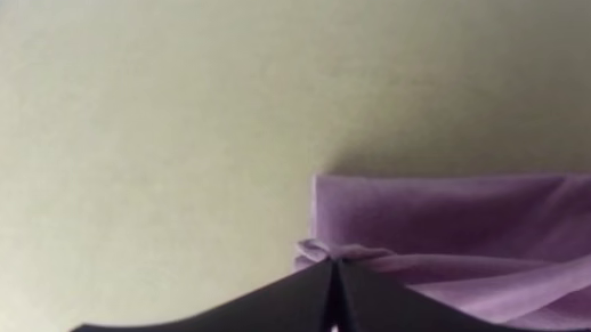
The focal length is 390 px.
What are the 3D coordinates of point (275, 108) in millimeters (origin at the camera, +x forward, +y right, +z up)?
(191, -10, 28)

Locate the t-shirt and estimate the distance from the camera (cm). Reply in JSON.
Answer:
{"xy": [543, 299], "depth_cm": 13.2}

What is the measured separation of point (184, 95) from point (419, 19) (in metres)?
0.138

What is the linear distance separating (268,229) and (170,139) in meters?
0.067

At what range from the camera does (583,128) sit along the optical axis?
0.181 meters

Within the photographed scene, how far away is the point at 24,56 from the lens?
0.219 metres

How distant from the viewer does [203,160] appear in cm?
18.4

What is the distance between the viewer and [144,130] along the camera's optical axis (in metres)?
0.191

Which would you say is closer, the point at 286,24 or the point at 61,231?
the point at 61,231

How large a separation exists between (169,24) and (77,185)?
0.106 metres

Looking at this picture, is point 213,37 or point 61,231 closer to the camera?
point 61,231

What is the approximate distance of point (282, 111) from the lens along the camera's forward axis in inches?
7.51

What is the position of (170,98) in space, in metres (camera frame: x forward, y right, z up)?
(0.197, -0.066, 0.035)

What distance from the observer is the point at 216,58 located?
204 millimetres

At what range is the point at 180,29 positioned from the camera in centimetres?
21.4

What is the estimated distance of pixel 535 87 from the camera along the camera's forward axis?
191 millimetres

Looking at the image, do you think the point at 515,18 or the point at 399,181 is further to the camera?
the point at 515,18

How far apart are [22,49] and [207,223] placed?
19.5 cm
